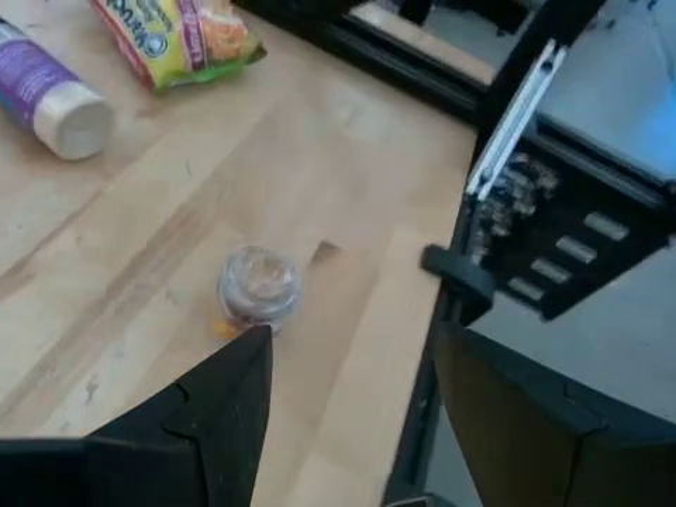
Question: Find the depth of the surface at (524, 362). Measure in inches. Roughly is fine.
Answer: 3 inches.

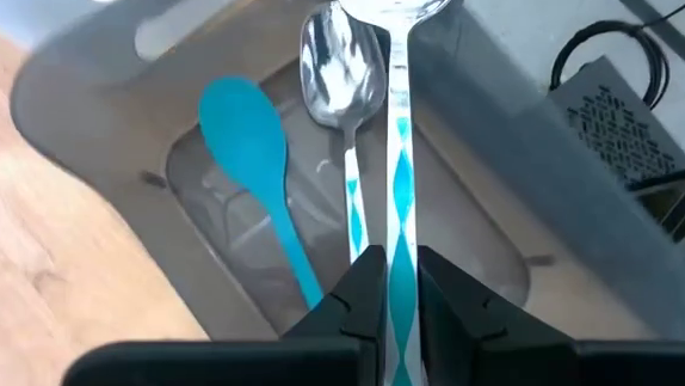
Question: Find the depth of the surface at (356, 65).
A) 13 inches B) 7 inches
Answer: B

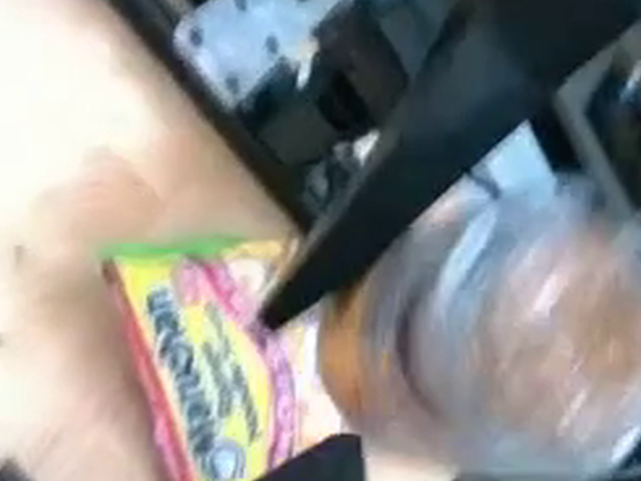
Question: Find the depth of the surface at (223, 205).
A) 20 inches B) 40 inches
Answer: A

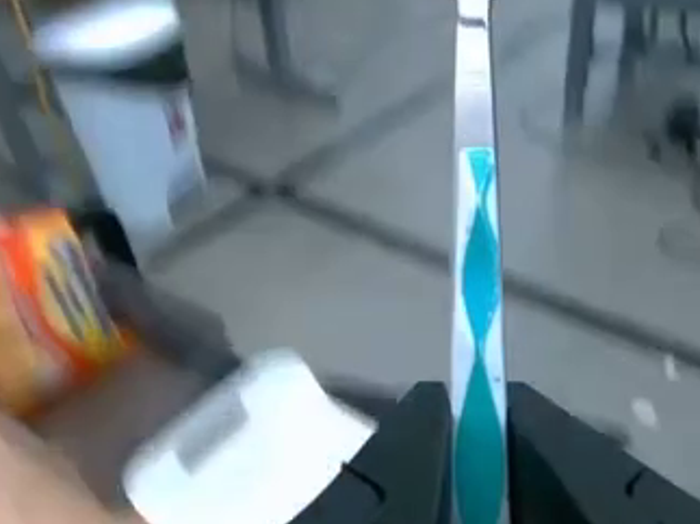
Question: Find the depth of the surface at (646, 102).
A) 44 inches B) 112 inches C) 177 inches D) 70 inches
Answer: B

